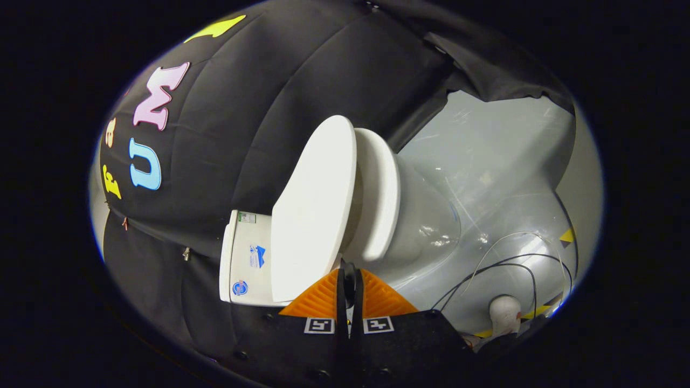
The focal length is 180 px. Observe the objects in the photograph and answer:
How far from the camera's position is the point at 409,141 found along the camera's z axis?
0.72 metres

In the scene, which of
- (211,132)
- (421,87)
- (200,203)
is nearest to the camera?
(211,132)

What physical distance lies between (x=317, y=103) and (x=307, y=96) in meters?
0.05

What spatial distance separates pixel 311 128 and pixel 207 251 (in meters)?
1.12

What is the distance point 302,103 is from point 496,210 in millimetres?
739

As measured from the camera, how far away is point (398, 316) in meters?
0.07

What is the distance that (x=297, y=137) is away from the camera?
612 mm

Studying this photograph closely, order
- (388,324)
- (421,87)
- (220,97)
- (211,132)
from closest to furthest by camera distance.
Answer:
(388,324) → (220,97) → (211,132) → (421,87)

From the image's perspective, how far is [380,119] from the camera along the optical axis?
642 mm

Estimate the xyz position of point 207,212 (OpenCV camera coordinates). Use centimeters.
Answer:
(-76.3, 6.7, 72.8)

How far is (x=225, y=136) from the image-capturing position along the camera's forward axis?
505mm

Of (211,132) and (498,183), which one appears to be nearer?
(498,183)

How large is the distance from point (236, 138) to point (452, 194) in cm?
80.5

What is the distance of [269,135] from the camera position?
57.1cm

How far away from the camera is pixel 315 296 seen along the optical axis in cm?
9.6

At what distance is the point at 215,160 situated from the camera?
1.833 feet

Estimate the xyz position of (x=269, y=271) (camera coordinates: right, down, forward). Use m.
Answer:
(-0.226, 0.230, 0.434)

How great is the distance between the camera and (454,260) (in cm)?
43.5

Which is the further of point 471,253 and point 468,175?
point 468,175

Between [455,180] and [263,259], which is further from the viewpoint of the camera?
[455,180]

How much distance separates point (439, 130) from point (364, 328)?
2.533ft

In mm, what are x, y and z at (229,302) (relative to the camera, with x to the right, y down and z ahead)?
(-321, 312, 316)

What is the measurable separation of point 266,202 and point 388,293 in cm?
83.8
